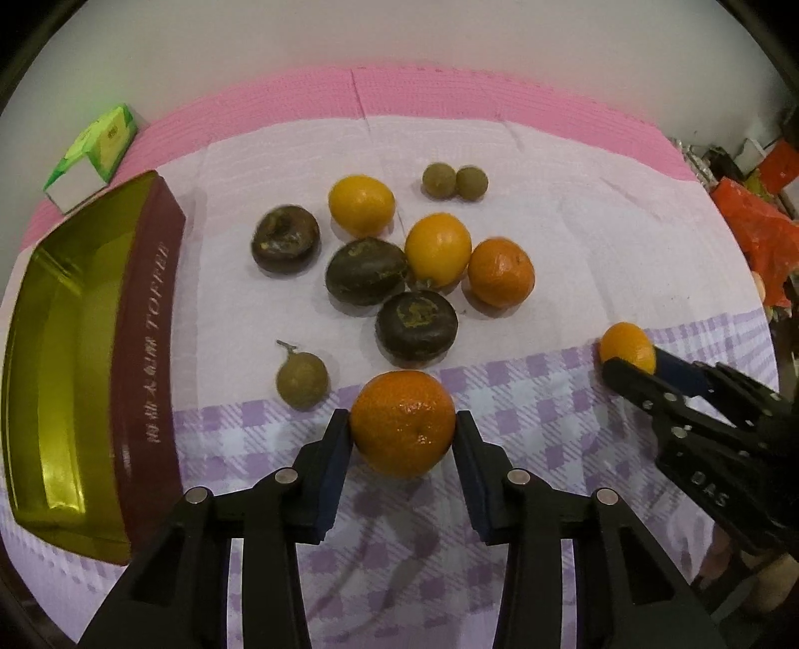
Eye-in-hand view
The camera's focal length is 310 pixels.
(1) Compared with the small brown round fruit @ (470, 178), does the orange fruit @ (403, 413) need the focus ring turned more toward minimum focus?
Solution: yes
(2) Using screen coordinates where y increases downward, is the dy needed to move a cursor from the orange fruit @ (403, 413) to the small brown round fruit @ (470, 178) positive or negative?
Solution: negative
